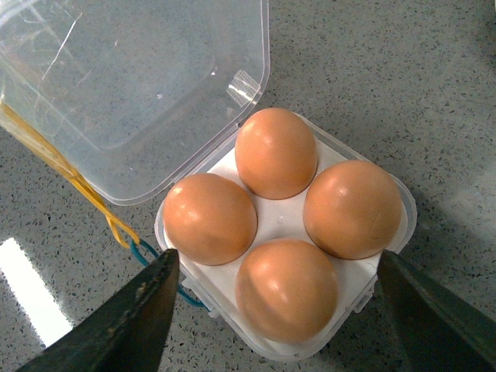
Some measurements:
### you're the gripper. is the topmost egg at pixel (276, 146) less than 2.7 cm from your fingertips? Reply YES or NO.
NO

